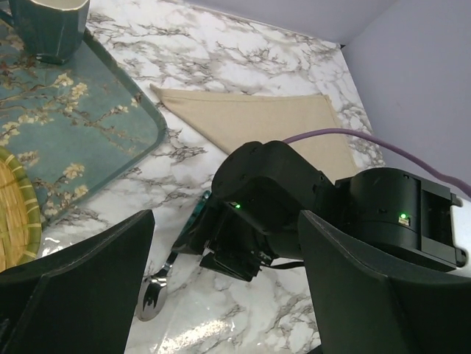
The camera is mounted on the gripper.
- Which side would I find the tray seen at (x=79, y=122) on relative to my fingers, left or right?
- Measured against the claw, the tray seen at (x=79, y=122) lies left.
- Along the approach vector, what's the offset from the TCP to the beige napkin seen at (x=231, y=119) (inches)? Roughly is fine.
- The fingertips would come level with the beige napkin seen at (x=231, y=119) after a forward move of 14 in.
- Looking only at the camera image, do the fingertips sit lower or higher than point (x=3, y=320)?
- The fingertips are higher in the camera image.
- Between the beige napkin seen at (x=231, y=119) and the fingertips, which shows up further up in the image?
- In the image, the beige napkin seen at (x=231, y=119) appears further up.
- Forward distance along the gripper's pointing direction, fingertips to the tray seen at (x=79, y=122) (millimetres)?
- The gripper's remaining advance to be level with the tray seen at (x=79, y=122) is 244 mm.
